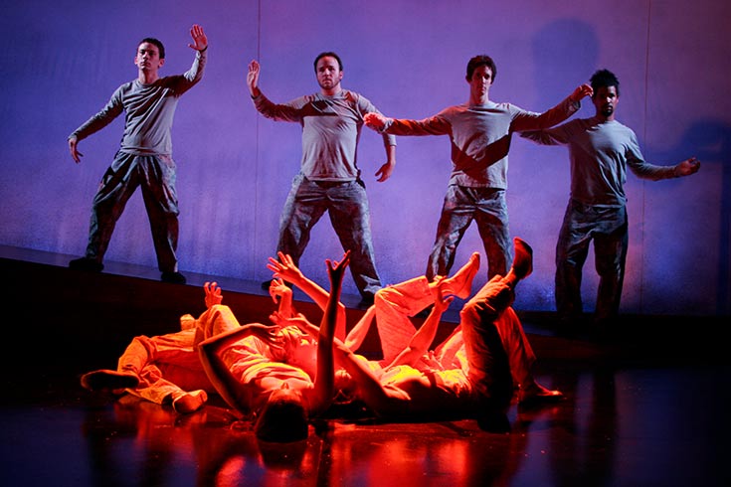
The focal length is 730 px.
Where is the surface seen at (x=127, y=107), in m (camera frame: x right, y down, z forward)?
(-1.81, -1.04, 5.56)

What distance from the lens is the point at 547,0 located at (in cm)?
707

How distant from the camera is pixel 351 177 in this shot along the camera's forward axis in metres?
5.61

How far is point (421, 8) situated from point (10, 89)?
4058 mm

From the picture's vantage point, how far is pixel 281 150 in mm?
7047

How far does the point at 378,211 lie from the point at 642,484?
16.0ft

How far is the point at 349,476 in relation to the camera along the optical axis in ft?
8.14

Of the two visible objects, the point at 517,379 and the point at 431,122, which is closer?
the point at 517,379

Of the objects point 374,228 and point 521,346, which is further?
point 374,228

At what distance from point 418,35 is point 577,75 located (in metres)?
1.59

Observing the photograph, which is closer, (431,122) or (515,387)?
(515,387)

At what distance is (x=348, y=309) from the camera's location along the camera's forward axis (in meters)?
5.05

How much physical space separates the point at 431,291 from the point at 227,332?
109cm

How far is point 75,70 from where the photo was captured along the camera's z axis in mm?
7094

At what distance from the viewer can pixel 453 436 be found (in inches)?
120

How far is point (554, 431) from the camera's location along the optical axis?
10.4ft

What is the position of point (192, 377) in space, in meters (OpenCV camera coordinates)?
(-0.90, 0.70, 3.79)

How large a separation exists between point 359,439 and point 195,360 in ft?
3.85

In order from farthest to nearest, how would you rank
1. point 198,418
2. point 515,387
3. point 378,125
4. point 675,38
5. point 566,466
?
point 675,38, point 378,125, point 515,387, point 198,418, point 566,466

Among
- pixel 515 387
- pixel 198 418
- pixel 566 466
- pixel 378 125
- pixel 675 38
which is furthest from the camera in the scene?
pixel 675 38

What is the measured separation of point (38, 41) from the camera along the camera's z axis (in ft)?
23.1

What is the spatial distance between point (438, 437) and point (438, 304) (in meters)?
0.74

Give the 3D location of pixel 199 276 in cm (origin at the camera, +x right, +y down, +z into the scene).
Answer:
(-142, 28, 622)
